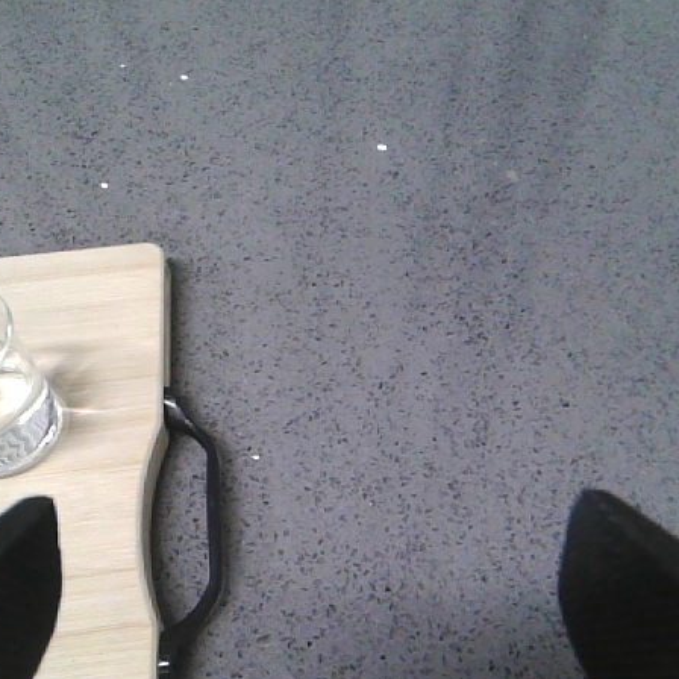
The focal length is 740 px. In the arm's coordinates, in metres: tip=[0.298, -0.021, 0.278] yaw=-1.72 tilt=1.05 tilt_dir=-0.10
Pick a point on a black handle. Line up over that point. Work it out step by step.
Black handle: at (214, 520)
Where the gripper would land: below the picture
Error right in the picture ≈ -0.053 m
Error up in the picture ≈ 0.078 m
Picture right, in the arm's axes = (cos(yaw), sin(yaw)) = (cos(-1.72), sin(-1.72)) = (-0.149, -0.989)
Picture up, in the arm's axes = (-sin(yaw), cos(yaw)) = (0.989, -0.149)
Move = error right × picture right + error up × picture up = -0.053 × (-0.149, -0.989) + 0.078 × (0.989, -0.149) = (0.085, 0.041) m
New position = tip + move = (0.298, -0.021) + (0.085, 0.041) = (0.383, 0.020) m
Distance to move = √(0.085² + 0.041²) = 0.094 m
Lined up before the move (within 0.02 m)? 0.094 ≥ 0.02, so no
